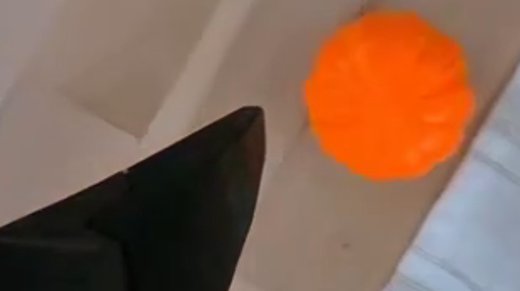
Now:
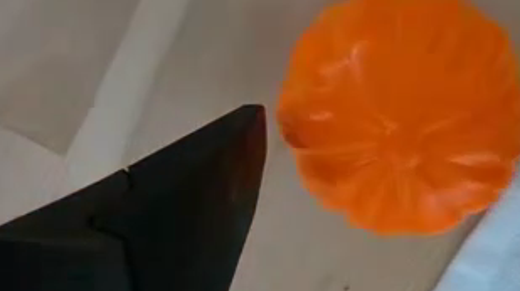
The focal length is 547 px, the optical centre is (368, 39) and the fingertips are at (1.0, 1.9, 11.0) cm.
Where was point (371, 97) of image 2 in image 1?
[370, 78]
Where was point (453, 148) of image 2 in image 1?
[424, 112]
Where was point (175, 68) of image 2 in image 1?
[230, 70]
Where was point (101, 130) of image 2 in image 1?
[170, 119]
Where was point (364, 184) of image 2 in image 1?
[363, 137]
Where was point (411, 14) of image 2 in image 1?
[396, 27]
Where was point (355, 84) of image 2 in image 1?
[360, 70]
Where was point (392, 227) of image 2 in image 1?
[381, 172]
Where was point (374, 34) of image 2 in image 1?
[372, 39]
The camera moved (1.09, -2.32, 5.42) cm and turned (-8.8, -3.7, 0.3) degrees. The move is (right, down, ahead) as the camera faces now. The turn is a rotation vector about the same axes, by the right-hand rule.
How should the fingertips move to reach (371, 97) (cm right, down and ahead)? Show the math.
Match in image 1: (370, 78)
Lens distortion: small
Without the rotation = (370, 78) rotated by (8.8, 3.7, -0.3) degrees = (405, -6)
Shift in y = -6 − 97 = -103 px
Pixels from centre = -6 − 39 = -45 px
Depth = (focal length × move down − pixels from centre × move ahead) / shift = (547 × (-2.32) − (-45) × 5.42) / (-103) = (-1269.04 − (-243.9)) / (-103) = -1025.14 / (-103) = 10.0 cm
Right of the camera = (x − centre x) × depth / focal length = (371 − 368) × 10.0 / 547 = 0.1 cm
Down from the camera = (y − centre y) × depth / focal length = (97 − 39) × 10.0 / 547 = 1.1 cm
From the fingertips = (right, down, depth) − fingertips = (0.1, 1.1, 10.0) − (1.0, 1.9, 11.0) = (-0.9, -0.8, -1.0) cm
Between the fingers? maybe
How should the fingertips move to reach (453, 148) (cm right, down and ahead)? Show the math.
Match in image 1: (424, 112)
Lens distortion: small
Without the rotation = (424, 112) rotated by (8.8, 3.7, -0.3) degrees = (460, 27)
Shift in y = 27 − 148 = -121 px
Pixels from centre = 27 − 39 = -12 px
Depth = (focal length × move down − pixels from centre × move ahead) / shift = (547 × (-2.32) − (-12) × 5.42) / (-121) = (-1269.04 − (-65.04)) / (-121) = -1204 / (-121) = 10.0 cm
Right of the camera = (x − centre x) × depth / focal length = (453 − 368) × 10.0 / 547 = 1.6 cm
Down from the camera = (y − centre y) × depth / focal length = (148 − 39) × 10.0 / 547 = 2.0 cm
From the fingertips = (right, down, depth) − fingertips = (1.6, 2.0, 10.0) − (1.0, 1.9, 11.0) = (0.6, 0.1, -1.0) cm
Between the fingers? yes
